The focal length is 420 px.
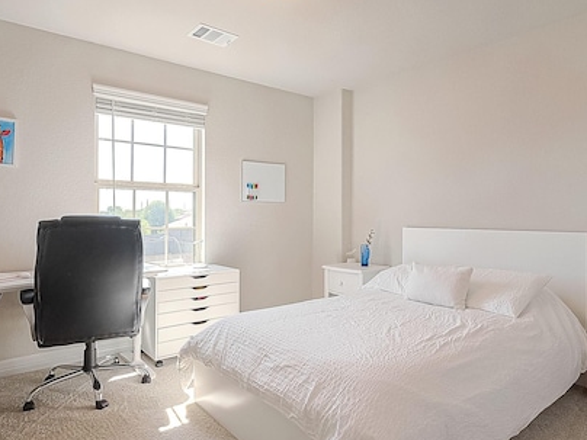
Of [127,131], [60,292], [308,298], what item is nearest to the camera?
[60,292]

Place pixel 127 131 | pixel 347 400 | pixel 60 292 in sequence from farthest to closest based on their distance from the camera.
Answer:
pixel 127 131 > pixel 60 292 > pixel 347 400

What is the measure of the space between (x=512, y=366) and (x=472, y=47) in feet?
8.51

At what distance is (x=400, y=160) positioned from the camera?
4.04m

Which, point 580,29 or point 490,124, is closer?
point 580,29

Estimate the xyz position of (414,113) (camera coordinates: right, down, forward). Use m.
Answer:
(1.15, -0.99, 3.89)

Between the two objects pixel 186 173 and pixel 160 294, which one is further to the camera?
pixel 186 173

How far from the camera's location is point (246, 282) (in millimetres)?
4465

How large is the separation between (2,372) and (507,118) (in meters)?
4.23

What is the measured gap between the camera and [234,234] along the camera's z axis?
4388 mm

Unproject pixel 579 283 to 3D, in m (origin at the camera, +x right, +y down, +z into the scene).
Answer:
(1.97, 0.44, 2.73)

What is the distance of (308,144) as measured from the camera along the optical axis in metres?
4.91

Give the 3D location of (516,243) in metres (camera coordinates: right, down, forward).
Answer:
(1.69, 0.18, 3.05)

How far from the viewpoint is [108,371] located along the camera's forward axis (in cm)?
333

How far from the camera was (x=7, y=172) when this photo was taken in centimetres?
330

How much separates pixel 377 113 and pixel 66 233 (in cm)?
298

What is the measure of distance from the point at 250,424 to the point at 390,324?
35.8 inches

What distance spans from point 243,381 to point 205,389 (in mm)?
637

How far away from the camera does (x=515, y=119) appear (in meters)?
3.14

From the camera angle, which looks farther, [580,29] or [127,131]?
[127,131]

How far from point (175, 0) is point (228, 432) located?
2.66 metres

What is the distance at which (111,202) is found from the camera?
379 centimetres

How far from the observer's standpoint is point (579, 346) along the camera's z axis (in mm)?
2381
